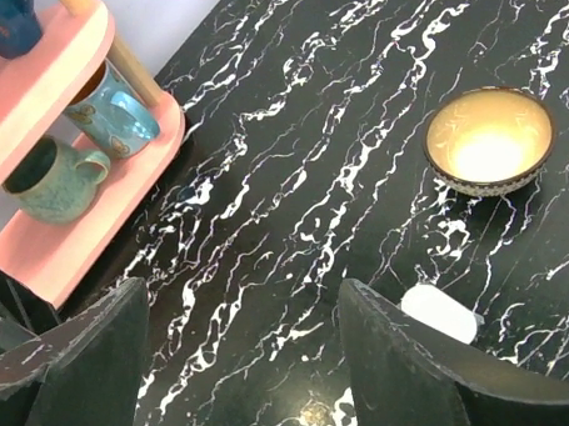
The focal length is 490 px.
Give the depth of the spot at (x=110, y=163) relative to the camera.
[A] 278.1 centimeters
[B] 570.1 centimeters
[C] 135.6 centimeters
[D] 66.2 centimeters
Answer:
[D]
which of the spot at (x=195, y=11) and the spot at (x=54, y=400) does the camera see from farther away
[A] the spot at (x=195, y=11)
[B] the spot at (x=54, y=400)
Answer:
[A]
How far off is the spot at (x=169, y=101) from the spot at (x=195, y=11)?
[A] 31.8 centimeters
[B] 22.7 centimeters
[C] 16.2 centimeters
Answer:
[B]
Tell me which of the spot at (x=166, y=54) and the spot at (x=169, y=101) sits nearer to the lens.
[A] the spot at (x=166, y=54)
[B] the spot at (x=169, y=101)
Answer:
[B]
